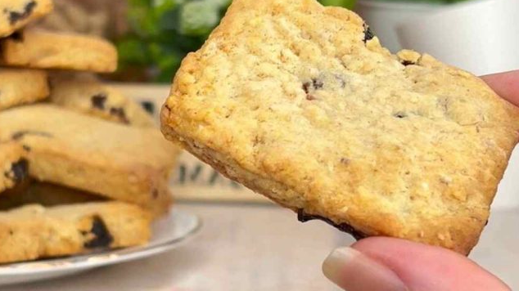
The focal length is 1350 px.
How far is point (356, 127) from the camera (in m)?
0.25
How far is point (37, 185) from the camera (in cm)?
32.8
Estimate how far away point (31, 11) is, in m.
0.33
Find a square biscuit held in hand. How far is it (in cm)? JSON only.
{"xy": [343, 123], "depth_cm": 25.4}
